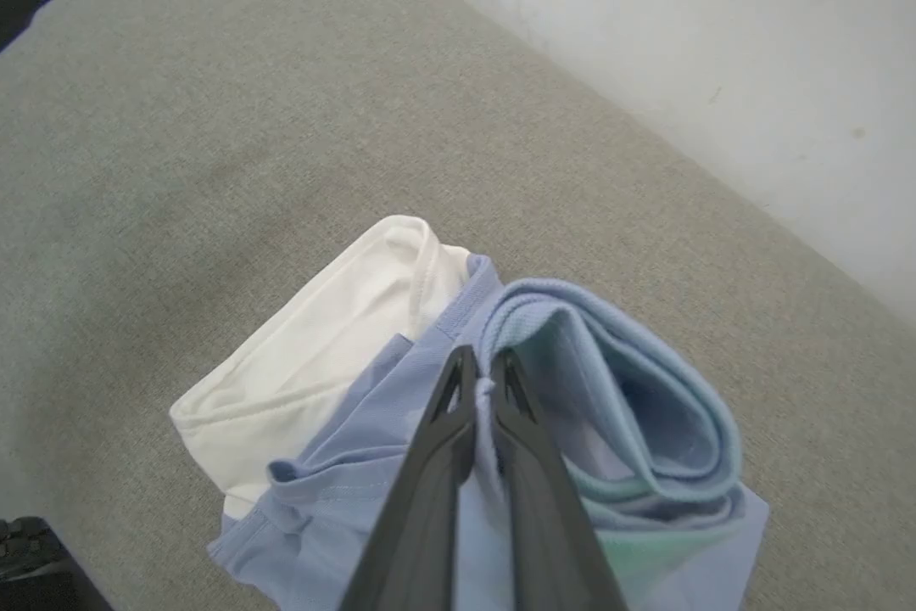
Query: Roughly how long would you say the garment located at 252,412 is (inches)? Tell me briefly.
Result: Measured end to end, the garment located at 252,412 is approximately 7 inches.
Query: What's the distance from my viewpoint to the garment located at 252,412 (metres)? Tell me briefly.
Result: In camera coordinates, the garment located at 252,412 has a depth of 0.21 metres.
